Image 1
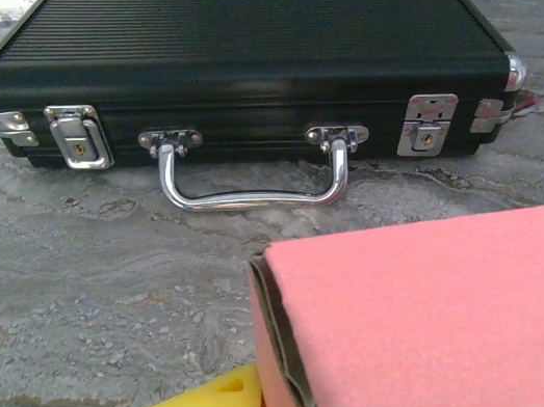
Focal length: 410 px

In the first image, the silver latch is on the right.
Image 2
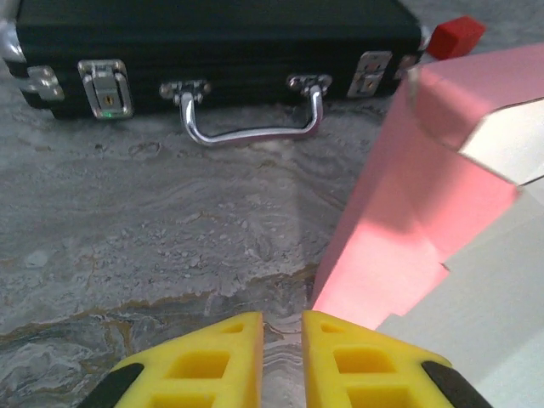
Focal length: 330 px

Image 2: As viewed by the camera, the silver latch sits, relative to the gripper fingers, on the left.
